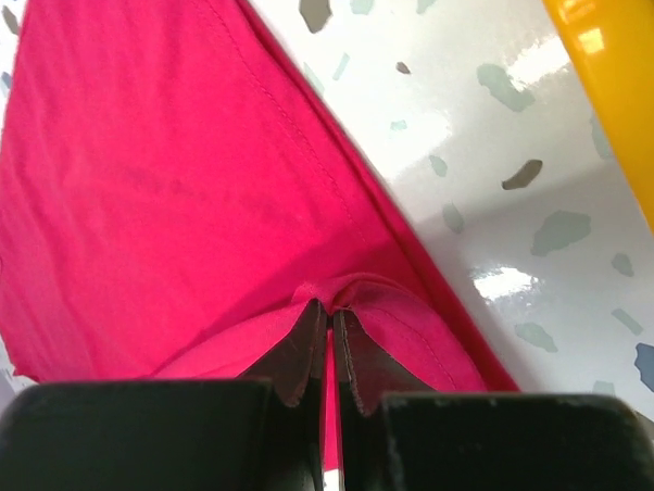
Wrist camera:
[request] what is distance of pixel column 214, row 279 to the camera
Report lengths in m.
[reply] 0.248 m
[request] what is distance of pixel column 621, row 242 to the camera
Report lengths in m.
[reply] 0.127 m
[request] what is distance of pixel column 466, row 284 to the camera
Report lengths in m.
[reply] 0.162 m
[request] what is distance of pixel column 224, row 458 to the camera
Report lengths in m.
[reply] 0.030 m
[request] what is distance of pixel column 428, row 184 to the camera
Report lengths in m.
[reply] 0.156 m
